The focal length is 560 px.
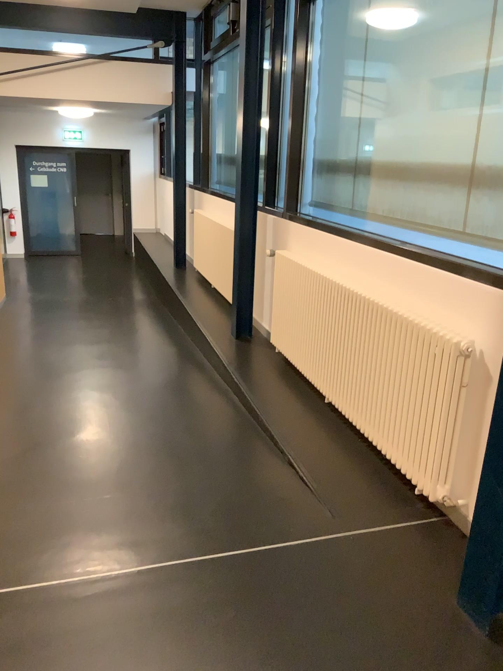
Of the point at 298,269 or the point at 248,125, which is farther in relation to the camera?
the point at 248,125

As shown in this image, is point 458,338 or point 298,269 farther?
point 298,269

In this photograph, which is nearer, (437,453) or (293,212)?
(437,453)

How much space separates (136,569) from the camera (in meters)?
2.12

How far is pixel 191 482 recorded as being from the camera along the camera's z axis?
279 centimetres

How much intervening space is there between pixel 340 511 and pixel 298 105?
2.98 m

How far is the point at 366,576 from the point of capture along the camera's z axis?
7.02ft

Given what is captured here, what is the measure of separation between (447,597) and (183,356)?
10.7 ft

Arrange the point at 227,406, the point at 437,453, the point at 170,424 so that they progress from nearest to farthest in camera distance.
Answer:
the point at 437,453 → the point at 170,424 → the point at 227,406

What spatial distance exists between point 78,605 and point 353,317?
1920 mm

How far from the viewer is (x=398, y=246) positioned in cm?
293

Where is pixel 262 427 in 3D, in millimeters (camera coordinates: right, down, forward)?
(70, 603, 3400)

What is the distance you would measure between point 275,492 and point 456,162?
1.81 meters

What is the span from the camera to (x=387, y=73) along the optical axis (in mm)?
3217

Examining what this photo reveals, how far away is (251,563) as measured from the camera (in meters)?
2.18

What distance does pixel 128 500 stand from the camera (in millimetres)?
2592

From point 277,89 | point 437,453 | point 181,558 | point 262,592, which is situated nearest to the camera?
point 262,592

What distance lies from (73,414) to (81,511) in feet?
4.03

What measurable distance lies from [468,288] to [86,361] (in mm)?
3330

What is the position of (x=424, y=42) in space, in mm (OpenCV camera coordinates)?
(890, -1464, 2861)

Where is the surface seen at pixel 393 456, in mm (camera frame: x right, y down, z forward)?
(689, 618, 2703)

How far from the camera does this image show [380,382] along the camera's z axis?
2.83 meters

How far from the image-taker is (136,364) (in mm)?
4672
